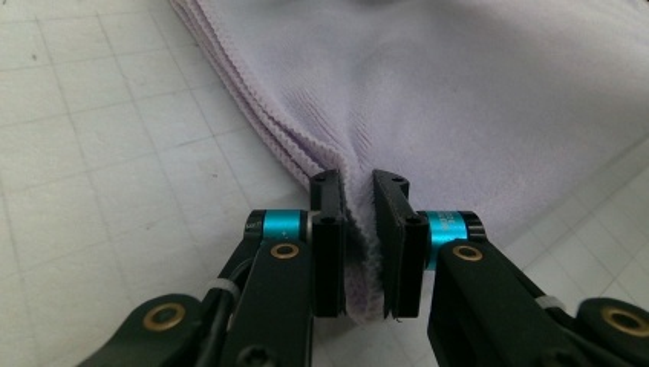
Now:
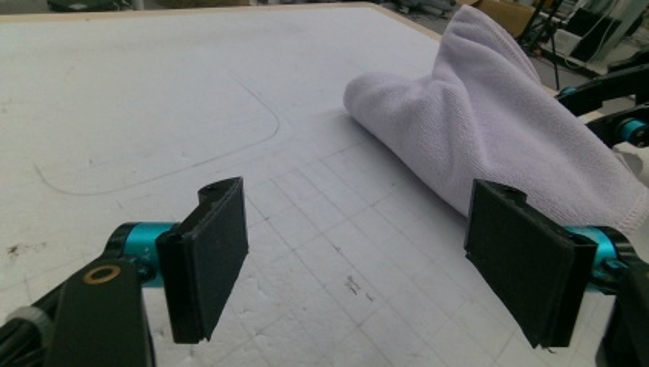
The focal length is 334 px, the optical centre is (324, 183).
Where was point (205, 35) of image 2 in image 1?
out of view
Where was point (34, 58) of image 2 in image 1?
out of view
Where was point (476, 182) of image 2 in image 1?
on the gripper
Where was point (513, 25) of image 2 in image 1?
out of view
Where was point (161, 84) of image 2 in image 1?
out of view
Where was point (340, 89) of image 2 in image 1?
out of view
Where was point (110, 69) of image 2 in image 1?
out of view
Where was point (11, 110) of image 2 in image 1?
out of view
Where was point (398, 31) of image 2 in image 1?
out of view
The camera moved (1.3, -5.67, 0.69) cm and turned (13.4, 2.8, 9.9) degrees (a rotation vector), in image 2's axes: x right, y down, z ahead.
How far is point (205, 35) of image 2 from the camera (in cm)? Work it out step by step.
Same point in image 1: out of view, so can't triangulate
Depth: about 33.2 cm
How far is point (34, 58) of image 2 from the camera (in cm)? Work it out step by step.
Same point in image 1: out of view, so can't triangulate
Depth: about 24.5 cm
